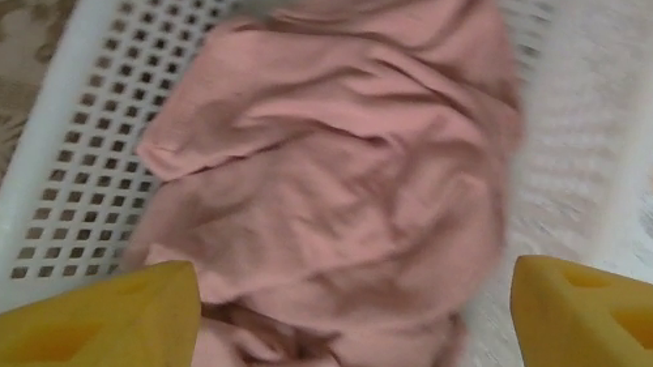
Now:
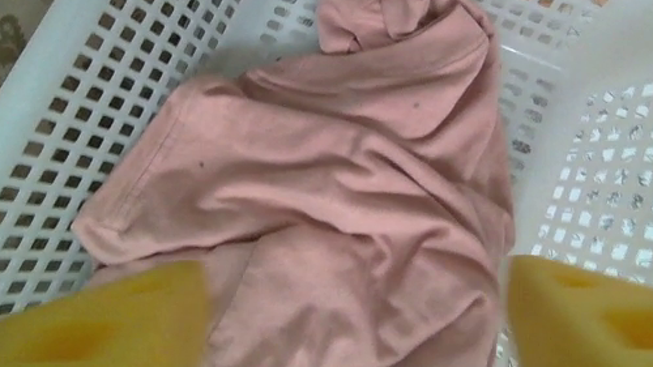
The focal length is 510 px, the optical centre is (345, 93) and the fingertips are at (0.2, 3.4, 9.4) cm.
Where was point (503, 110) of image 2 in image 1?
[507, 18]
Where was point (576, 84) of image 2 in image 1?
out of view
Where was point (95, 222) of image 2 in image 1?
[154, 145]
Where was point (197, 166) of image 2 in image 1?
[234, 96]
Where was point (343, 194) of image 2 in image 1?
[353, 98]
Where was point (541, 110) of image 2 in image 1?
[546, 16]
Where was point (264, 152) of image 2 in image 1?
[286, 74]
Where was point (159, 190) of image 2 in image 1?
[204, 116]
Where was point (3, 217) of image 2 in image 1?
[79, 137]
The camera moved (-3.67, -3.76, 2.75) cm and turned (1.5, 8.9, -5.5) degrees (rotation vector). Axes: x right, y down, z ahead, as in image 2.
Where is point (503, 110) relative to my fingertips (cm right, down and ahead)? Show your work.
Match in image 1: (507, 18)
Lens distortion: small
Corrected for the turn = (507, 18) rotated by (-1.5, -8.9, 5.5) degrees = (428, 46)
Disparity in x = 428 - 503 = -75 px
Pixels from centre = 428 - 345 = 83 px
Depth = (focal length * move right - pixels from centre * move ahead) / disparity = (510 * (-3.67) - 83 * 2.75) / (-75) = (-1871.7 - 228.25) / (-75) = -2099.95 / (-75) = 28.0 cm
Right of the camera = (x - centre x) * depth / focal length = (503 - 345) * 28.0 / 510 = 8.7 cm
Down from the camera = (y - centre y) * depth / focal length = (110 - 93) * 28.0 / 510 = 0.9 cm
Offset = (right, down, depth) - fingertips = (8.7, 0.9, 28.0) - (0.2, 3.4, 9.4) = (8.5, -2.5, 18.6) cm
Is that point where the fingertips would close? no
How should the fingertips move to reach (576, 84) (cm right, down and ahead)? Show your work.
Match in image 1: out of view, so can't triangulate
Estimated depth ~ 27.8 cm
Right of the camera = (x - centre x) * depth / focal length = (576 - 345) * 27.8 / 510 = 12.6 cm
Down from the camera = (y - centre y) * depth / focal length = (84 - 93) * 27.8 / 510 = -0.5 cm
Offset = (right, down, depth) - fingertips = (12.6, -0.5, 27.8) - (0.2, 3.4, 9.4) = (12.4, -3.9, 18.4) cm
Is that point where the fingertips would close? no
